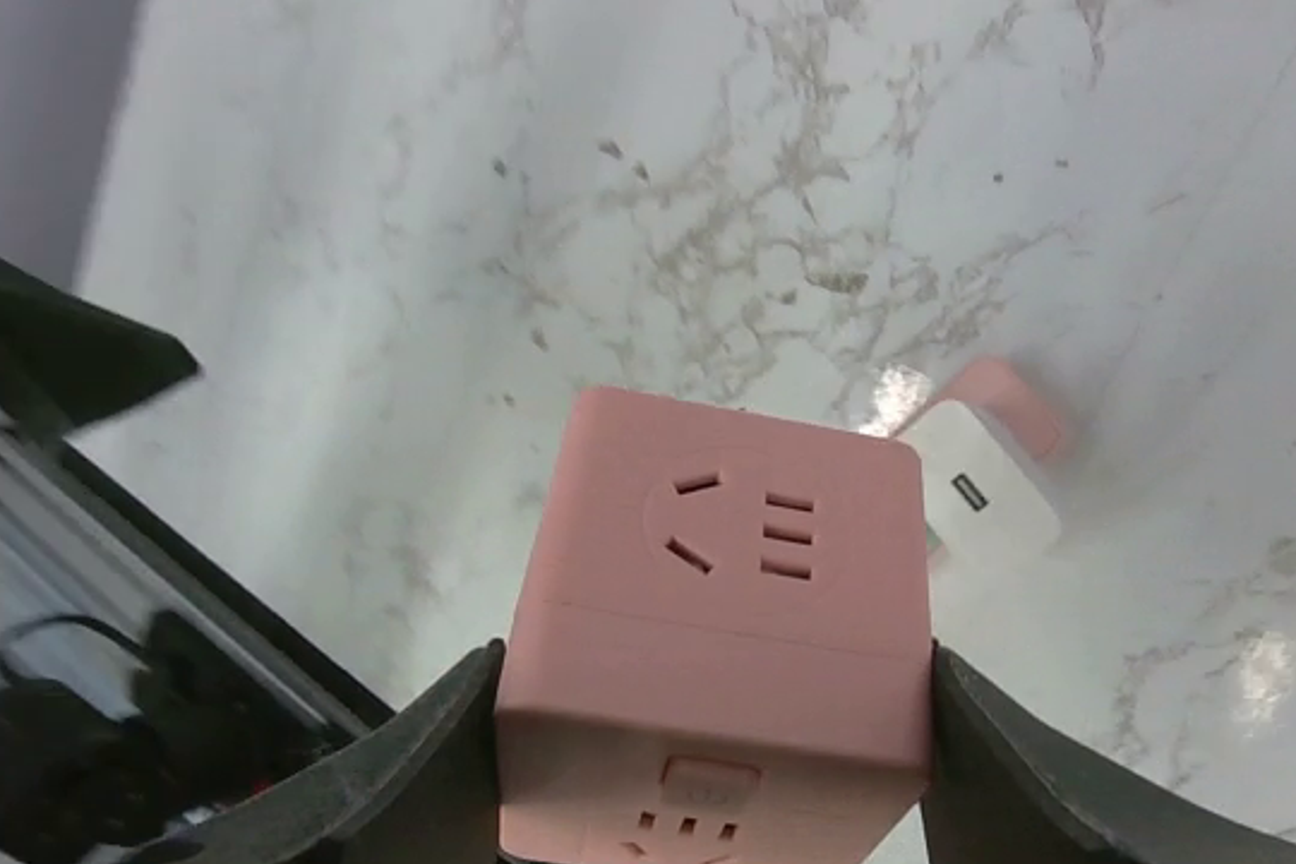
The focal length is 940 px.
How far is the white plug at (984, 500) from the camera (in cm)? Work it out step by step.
Real span: about 5.3 cm
Edges: (948, 401), (1009, 565)
Apparent span = sqrt((1009 - 948)^2 + (565 - 401)^2) = 175 px
Distance from the camera = focal length * real span / apparent span = 940 * 5.3 / 175 = 28.5 cm
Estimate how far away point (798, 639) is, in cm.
13.1
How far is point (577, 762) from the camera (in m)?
0.13
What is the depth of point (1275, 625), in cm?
32.2
